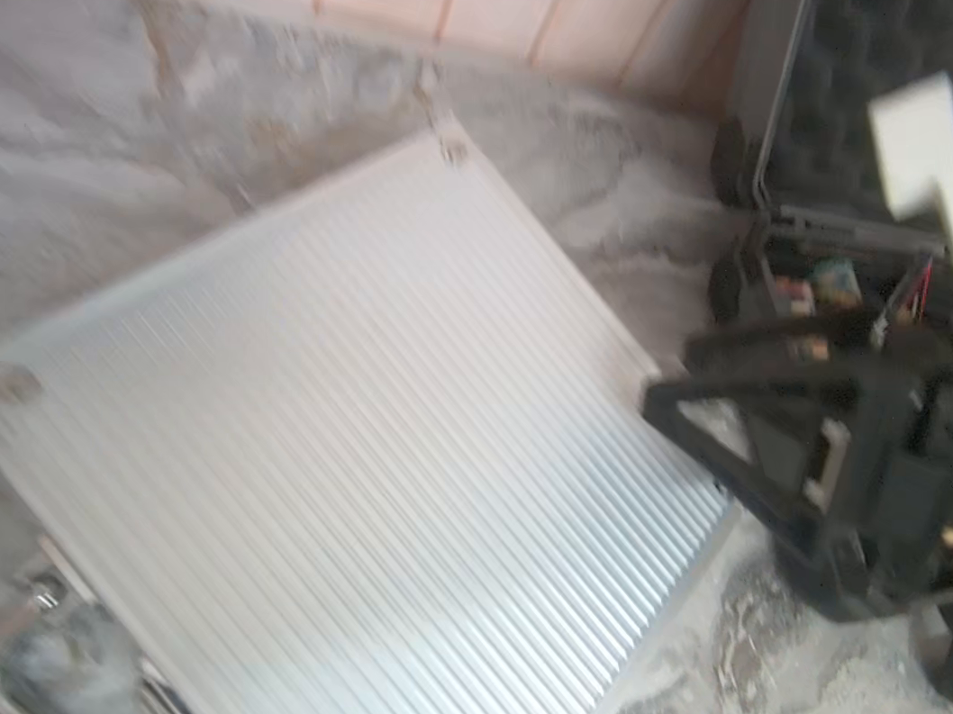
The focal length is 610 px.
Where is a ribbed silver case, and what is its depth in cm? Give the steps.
Position in the image: (324, 444)
Edge pixels: (172, 684), (615, 318)
Apparent size = sqrt((615 - 172)^2 + (684 - 318)^2) = 575 px
Real size: about 19.4 cm
Depth = focal length * real size / apparent size = 610 * 19.4 / 575 = 20.6 cm
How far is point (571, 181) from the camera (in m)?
0.374
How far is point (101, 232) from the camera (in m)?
0.248
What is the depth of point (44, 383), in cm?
17.1
